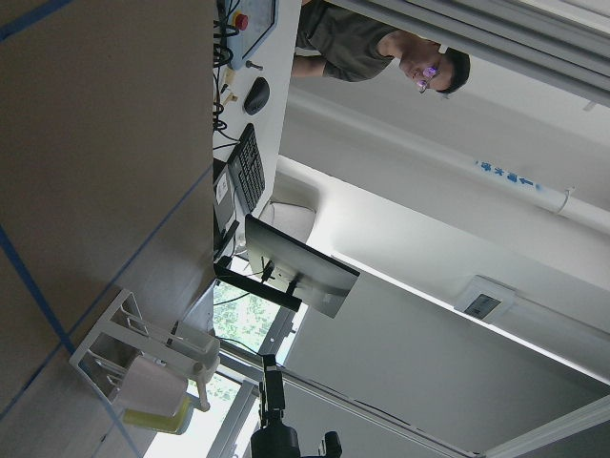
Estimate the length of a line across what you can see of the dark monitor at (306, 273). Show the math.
True span ≈ 31.1 cm
Opposite edges: (246, 242), (346, 295)
Span in pixels = √((346 - 246)² + (295 - 242)²) = 113 px
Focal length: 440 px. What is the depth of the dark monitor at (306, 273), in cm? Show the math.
Depth = focal length · true span / span in pixels = 440 · 31.1 / 113 = 121.1 cm
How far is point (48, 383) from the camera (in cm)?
59.9
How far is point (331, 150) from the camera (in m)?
2.536
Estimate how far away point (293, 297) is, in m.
1.283
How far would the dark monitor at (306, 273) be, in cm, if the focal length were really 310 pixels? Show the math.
Depth = focal length · true span / span in pixels = 310 · 31.1 / 113 = 85.3 cm
